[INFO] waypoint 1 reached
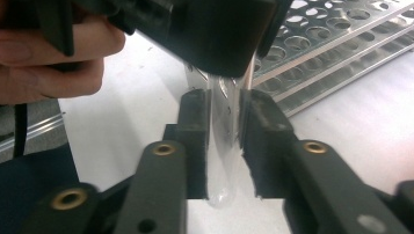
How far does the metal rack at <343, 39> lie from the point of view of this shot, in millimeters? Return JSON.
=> {"result_mm": 198}
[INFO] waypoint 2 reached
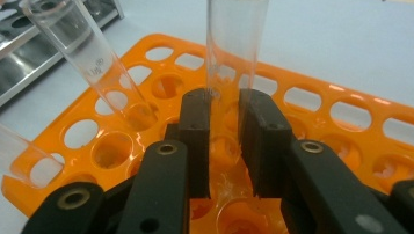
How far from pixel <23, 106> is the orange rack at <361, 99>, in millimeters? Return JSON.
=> {"result_mm": 242}
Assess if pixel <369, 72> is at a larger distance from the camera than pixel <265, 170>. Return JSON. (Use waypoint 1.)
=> {"result": true}
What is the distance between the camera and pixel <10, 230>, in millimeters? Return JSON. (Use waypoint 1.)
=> {"result_mm": 241}
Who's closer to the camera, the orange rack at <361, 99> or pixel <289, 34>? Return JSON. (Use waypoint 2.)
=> {"result": "orange rack at <361, 99>"}
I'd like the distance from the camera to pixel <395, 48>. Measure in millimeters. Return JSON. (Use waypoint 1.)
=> {"result_mm": 269}
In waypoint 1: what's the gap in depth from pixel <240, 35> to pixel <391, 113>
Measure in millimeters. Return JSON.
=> {"result_mm": 168}
